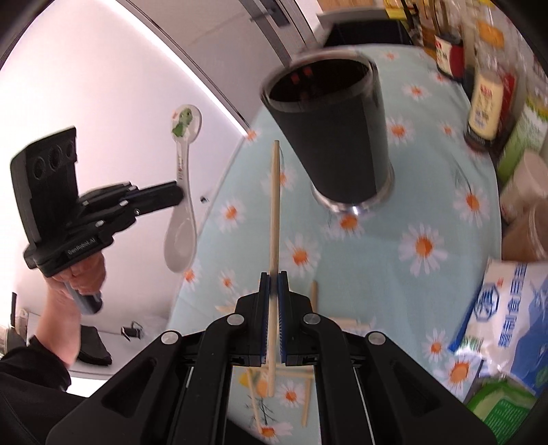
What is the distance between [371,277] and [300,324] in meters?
0.17

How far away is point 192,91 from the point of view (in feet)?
4.21

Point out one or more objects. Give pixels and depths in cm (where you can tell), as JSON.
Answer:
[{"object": "holder", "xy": [329, 130], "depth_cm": 14.5}, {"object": "chopstick", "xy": [275, 205]}]

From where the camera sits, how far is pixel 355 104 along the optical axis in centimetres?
12.2

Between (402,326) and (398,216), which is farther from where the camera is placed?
(398,216)

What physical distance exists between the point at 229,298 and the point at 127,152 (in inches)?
50.05

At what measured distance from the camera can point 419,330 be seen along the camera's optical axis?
162mm

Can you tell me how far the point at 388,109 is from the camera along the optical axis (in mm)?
281

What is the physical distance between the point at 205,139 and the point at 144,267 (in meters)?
1.08

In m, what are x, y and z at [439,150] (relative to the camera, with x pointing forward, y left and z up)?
(0.215, -0.241, 0.111)

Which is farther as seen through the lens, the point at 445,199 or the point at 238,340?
the point at 445,199

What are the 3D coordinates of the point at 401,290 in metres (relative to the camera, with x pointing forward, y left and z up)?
(0.190, -0.142, -0.069)

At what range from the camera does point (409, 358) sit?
0.05 m

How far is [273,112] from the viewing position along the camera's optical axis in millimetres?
154

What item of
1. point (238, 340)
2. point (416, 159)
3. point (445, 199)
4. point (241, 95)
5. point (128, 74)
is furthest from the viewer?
point (241, 95)

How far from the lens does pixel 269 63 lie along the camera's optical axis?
3.336ft

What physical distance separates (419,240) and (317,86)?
0.678ft

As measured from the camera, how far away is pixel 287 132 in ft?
0.57
